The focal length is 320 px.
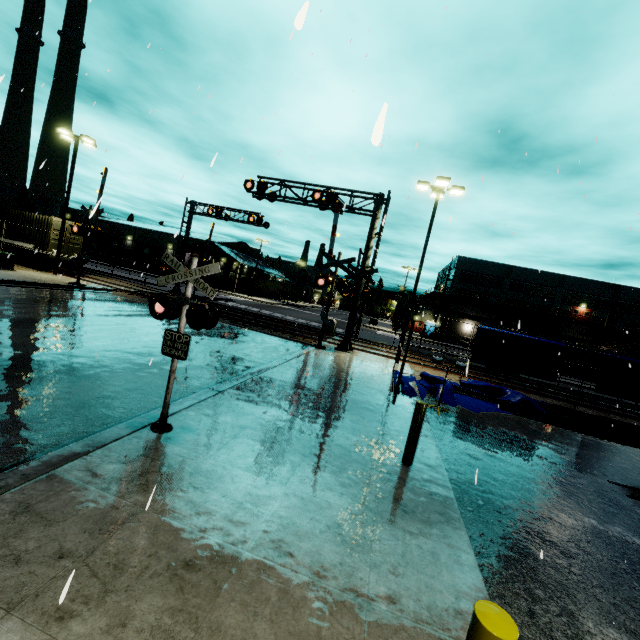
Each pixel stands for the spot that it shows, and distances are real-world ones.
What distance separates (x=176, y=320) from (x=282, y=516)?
15429 mm

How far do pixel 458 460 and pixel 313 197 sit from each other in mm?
14831

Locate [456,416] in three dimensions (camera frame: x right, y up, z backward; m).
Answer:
(4.45, -3.15, -10.43)

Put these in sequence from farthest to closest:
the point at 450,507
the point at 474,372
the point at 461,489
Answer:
the point at 474,372
the point at 461,489
the point at 450,507

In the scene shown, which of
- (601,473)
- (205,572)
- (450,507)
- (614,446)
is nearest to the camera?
(205,572)

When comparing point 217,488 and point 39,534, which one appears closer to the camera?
point 39,534

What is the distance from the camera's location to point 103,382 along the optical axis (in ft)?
23.6

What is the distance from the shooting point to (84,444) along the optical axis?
434 centimetres

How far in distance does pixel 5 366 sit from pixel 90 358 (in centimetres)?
177

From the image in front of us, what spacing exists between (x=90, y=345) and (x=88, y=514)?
7919 mm

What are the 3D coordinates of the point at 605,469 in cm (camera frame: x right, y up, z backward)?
(763, -400, -855)

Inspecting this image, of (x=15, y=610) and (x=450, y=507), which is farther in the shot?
(x=450, y=507)

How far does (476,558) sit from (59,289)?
22.9 meters

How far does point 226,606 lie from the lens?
2.66 meters

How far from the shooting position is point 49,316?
1198 cm

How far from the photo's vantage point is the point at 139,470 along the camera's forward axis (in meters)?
4.10

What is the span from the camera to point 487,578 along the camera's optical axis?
3799mm

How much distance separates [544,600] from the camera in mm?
3662

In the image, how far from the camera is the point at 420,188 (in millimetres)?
17609

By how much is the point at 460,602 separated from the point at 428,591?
1.04 feet

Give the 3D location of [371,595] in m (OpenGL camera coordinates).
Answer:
(0.49, -2.63, -3.06)

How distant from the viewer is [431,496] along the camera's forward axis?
504 cm

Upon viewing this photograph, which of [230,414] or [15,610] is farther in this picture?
[230,414]
